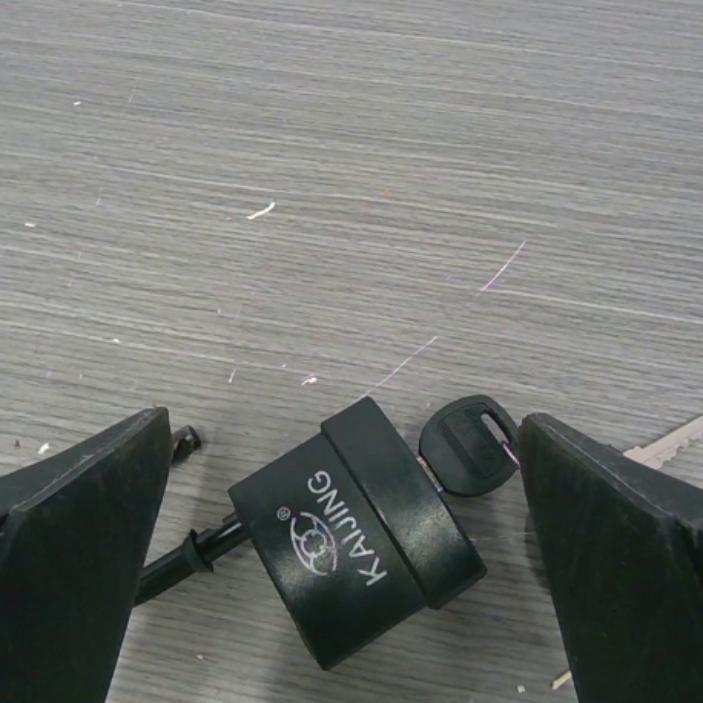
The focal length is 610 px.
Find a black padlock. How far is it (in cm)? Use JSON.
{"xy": [356, 537], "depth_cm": 15.1}
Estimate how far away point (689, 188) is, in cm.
23.2
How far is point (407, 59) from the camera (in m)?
0.265
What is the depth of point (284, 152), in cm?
24.2
